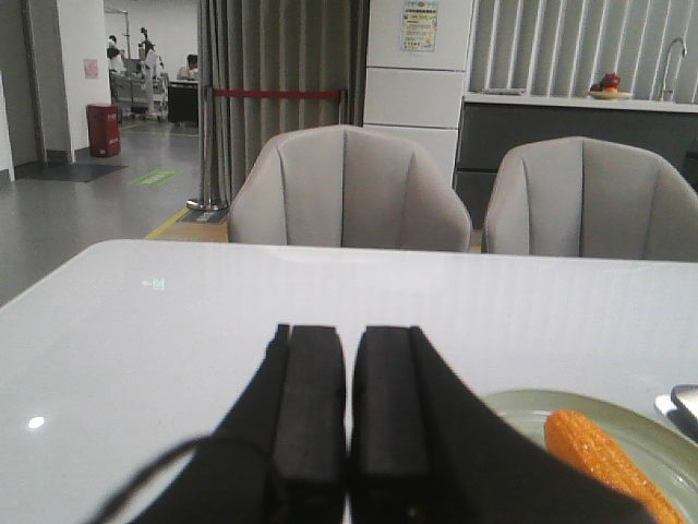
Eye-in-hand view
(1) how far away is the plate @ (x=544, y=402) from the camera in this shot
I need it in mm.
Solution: 449mm.
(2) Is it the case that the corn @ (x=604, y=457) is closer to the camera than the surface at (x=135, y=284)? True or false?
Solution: True.
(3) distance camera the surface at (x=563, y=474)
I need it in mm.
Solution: 67mm.
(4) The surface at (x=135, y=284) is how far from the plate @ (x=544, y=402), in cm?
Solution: 51.8cm.
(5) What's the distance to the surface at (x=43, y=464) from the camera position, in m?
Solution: 0.386m.
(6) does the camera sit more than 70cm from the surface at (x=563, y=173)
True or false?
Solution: True.
